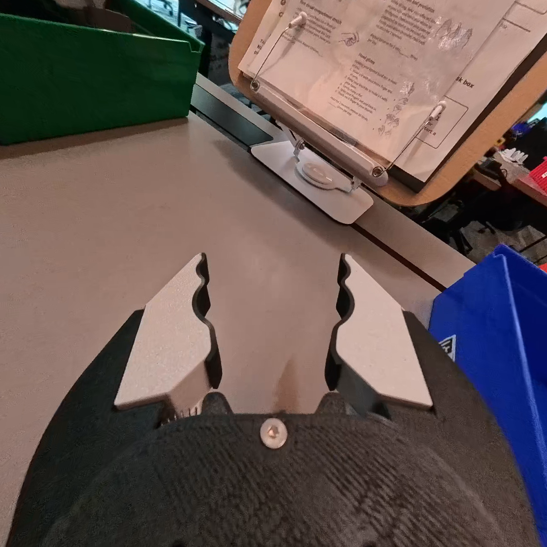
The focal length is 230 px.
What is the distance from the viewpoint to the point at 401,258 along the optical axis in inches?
14.77

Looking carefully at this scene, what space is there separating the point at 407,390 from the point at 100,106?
1.313ft

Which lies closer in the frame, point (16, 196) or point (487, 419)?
point (487, 419)

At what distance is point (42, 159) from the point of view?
23.7cm

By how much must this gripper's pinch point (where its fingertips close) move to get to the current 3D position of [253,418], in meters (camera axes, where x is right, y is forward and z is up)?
(-0.005, -0.101, -0.047)

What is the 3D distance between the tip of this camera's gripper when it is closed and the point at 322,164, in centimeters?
40.2

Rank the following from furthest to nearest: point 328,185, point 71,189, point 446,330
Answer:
point 328,185 > point 446,330 > point 71,189

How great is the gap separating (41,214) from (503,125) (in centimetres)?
45.6

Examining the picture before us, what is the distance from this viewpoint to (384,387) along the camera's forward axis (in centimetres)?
6.2

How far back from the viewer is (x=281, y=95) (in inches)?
11.40

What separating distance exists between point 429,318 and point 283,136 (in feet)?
1.52

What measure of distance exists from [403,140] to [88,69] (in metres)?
0.35

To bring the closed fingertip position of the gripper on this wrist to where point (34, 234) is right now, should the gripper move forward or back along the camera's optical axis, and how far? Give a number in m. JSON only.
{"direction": "forward", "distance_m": 0.035}

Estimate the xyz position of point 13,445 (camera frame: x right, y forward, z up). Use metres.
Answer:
(-0.135, 0.120, -0.090)

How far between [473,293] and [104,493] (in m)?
0.33

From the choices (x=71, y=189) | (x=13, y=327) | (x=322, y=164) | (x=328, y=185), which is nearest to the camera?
(x=13, y=327)

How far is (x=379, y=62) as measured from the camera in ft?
0.85

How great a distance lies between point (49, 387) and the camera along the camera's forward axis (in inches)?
5.42

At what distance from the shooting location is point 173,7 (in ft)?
13.43

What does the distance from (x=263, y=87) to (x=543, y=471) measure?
0.40 m

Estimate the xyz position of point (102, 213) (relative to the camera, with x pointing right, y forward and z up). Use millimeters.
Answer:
(-167, 224, 59)

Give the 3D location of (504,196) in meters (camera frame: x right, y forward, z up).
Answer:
(1.273, 1.265, 0.426)

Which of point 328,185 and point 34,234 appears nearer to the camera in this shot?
point 34,234

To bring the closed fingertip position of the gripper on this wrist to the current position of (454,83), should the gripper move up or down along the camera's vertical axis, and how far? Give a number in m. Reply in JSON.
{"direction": "up", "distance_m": 0.187}

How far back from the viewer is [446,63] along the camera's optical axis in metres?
0.24

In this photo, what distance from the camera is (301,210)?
356 mm
